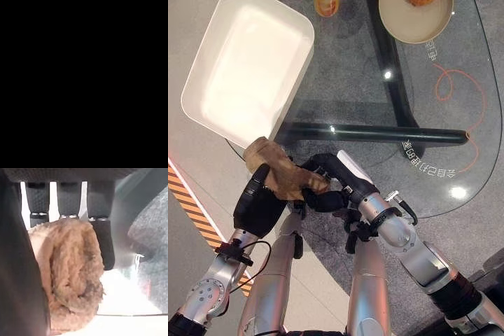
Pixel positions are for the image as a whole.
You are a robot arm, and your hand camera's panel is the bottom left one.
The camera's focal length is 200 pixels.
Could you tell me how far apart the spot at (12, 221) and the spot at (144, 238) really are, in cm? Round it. 67 cm.
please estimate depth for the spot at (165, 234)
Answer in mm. 650 mm.
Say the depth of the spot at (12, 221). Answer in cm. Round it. 6 cm.
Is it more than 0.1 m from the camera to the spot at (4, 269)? No.
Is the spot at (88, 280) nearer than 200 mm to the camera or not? Yes.
